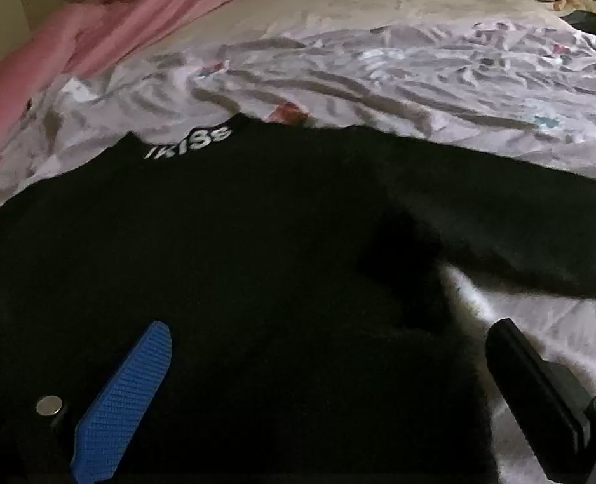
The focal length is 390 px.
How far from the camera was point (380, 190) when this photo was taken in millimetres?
277

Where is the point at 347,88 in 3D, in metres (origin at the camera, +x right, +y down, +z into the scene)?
(0.058, -0.184, 0.442)

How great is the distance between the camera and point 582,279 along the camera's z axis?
0.190 metres

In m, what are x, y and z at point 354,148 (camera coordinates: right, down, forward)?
(0.046, -0.077, 0.314)

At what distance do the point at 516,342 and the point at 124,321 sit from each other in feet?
0.735

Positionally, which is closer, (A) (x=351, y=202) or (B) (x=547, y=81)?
(A) (x=351, y=202)

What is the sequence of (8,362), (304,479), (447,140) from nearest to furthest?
(304,479)
(8,362)
(447,140)

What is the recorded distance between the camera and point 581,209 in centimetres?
23.2

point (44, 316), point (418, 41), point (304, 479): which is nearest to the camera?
point (304, 479)

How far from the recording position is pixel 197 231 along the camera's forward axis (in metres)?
0.283

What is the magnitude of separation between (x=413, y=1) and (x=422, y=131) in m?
0.752

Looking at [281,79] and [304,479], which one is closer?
[304,479]

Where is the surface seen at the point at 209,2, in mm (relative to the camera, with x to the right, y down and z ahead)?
(-316, -798, 1116)

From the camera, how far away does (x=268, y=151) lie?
340mm

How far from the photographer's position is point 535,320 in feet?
0.614

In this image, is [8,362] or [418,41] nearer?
[8,362]

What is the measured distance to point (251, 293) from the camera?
0.238 meters

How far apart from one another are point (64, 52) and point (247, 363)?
91.3 cm

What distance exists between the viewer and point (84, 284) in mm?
260

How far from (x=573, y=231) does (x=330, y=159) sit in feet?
0.646

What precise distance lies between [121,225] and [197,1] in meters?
1.098

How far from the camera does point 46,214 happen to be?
1.088ft

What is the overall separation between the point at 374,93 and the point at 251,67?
0.245m
